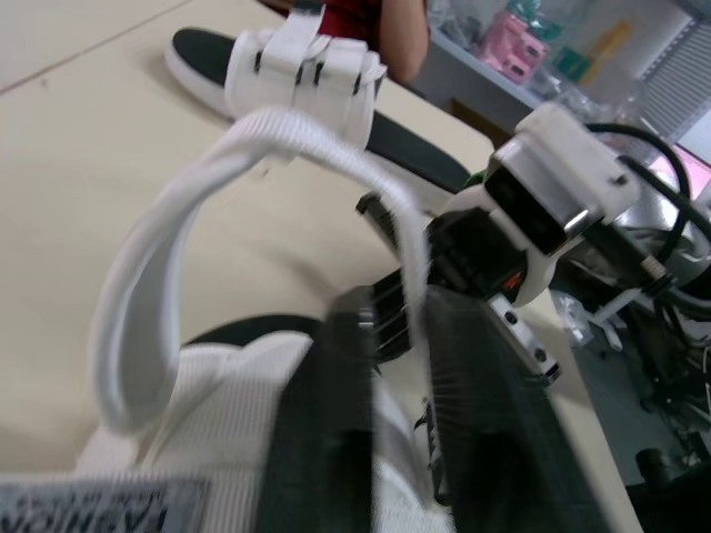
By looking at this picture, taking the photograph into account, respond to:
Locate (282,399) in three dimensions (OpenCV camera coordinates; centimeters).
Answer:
(-1.1, 2.0, 6.6)

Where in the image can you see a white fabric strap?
(168, 268)

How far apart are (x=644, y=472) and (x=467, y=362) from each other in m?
0.649

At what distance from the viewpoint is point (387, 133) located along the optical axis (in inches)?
14.45

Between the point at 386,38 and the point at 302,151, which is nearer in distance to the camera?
the point at 302,151

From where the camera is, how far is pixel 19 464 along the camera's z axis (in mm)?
128

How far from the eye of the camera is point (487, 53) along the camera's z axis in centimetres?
129.3

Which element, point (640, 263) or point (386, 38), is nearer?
point (640, 263)

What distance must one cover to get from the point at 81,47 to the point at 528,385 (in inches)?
13.60

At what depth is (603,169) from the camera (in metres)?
0.142

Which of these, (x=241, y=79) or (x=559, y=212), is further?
(x=241, y=79)

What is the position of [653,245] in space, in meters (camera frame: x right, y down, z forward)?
(0.158, -0.012, 0.231)

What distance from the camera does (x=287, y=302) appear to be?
0.224m

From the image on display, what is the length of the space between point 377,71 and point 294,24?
70 mm

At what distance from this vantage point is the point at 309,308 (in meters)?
0.229

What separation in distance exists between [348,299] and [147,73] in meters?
0.295

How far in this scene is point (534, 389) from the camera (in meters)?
0.065

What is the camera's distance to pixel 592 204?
14.3cm
